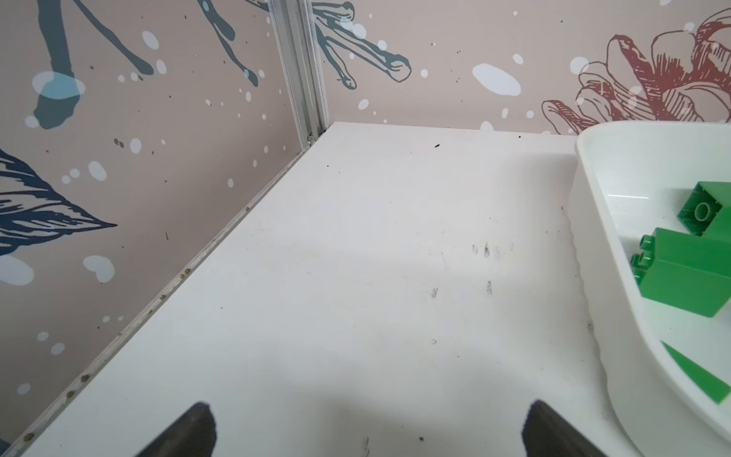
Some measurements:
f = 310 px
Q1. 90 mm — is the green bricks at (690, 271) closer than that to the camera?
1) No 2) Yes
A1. 1

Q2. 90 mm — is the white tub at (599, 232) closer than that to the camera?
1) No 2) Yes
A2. 1

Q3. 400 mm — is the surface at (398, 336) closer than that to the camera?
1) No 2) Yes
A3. 2

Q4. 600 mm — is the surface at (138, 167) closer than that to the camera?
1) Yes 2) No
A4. 1

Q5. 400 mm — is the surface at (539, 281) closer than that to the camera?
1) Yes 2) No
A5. 1

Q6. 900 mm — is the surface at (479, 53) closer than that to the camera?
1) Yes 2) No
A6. 1

